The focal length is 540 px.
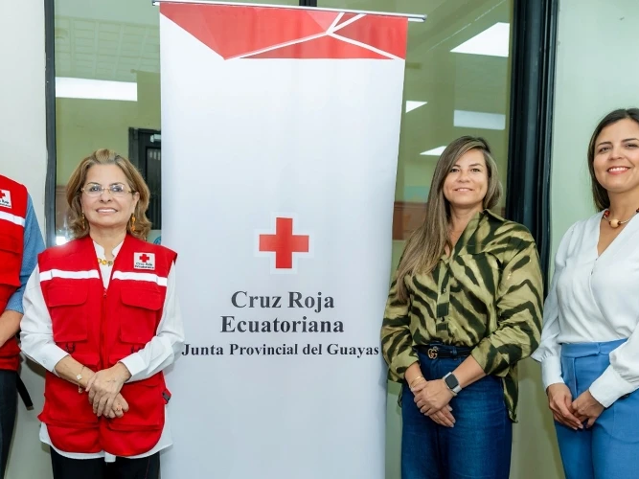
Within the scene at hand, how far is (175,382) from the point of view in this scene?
5.41 feet

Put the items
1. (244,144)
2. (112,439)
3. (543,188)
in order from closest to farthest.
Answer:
1. (112,439)
2. (244,144)
3. (543,188)

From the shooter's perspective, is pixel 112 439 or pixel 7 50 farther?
pixel 7 50

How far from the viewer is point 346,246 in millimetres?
1754

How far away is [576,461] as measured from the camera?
4.74ft

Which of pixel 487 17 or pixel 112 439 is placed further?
pixel 487 17

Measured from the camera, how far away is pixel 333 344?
5.72ft

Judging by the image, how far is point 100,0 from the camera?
187cm

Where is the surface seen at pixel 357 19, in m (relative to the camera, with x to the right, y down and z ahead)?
(0.12, -0.70, 1.75)

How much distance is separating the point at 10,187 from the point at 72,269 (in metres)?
0.37

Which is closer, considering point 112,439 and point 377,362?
point 112,439

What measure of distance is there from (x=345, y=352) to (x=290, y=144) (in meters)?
0.68

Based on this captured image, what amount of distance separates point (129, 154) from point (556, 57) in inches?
65.3

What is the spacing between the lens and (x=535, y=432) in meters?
2.19

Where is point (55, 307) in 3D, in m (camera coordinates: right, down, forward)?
(-0.66, 0.17, 1.32)

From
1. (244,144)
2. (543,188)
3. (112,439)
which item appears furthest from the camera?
(543,188)

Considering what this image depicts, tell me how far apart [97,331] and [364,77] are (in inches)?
43.8

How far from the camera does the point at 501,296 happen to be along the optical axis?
1447 mm

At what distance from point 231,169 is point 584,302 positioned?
3.41ft

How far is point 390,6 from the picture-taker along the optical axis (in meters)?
2.17

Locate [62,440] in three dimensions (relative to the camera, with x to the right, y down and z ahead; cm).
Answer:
(-63, 49, 130)

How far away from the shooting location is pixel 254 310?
67.0 inches

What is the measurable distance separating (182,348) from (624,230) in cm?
117
